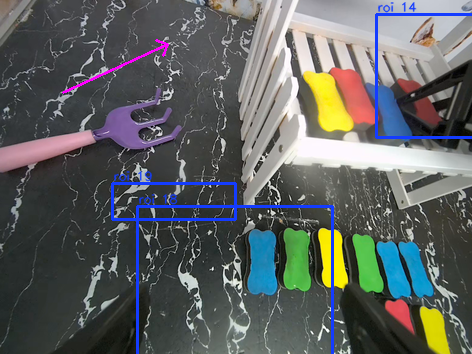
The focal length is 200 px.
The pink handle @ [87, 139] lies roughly 11.3 inches from the fingertips.
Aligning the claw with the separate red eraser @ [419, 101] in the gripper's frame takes 7.6 inches to the right and 2.2 inches up.
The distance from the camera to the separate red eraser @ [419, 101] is 9.0 inches.
